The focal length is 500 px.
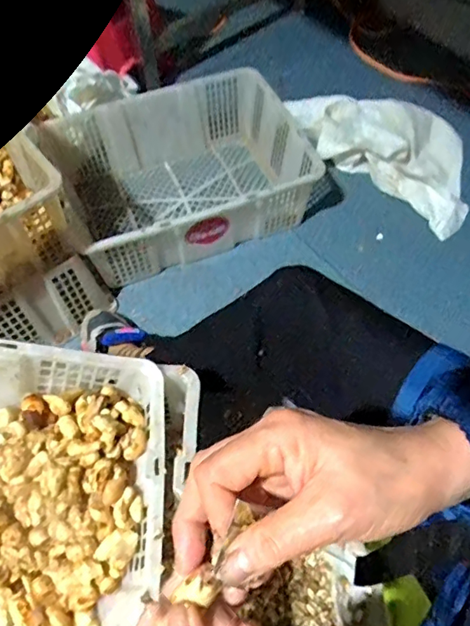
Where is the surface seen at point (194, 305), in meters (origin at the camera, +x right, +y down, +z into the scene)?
(-0.077, -0.015, 0.941)

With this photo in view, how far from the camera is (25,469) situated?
522 mm

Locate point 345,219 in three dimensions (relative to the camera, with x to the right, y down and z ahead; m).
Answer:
(0.240, -0.203, 1.078)

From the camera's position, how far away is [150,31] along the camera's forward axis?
1.092 m

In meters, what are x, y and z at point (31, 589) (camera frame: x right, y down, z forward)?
(-0.206, 0.280, 0.504)

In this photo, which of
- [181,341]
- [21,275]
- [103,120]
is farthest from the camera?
[103,120]

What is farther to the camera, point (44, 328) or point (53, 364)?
point (44, 328)

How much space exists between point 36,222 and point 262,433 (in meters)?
0.587

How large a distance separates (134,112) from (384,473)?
96.3 centimetres

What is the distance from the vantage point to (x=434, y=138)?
110.5 cm

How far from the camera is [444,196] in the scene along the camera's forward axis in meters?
1.052

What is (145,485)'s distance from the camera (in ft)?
1.593

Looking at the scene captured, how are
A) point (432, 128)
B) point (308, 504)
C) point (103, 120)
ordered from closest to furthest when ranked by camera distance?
point (308, 504) < point (103, 120) < point (432, 128)

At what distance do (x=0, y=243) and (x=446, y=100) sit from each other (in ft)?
3.967

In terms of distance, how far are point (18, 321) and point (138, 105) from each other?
49.7cm

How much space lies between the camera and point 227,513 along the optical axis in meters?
0.230

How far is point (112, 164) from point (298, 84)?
0.767 m

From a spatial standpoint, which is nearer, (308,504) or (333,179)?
(308,504)

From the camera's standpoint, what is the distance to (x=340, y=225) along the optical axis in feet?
3.510

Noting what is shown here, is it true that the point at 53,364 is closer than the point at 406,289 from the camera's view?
Yes

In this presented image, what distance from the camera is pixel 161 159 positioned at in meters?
1.113

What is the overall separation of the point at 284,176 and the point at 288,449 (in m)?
0.886

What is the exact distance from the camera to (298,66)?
1.504 meters
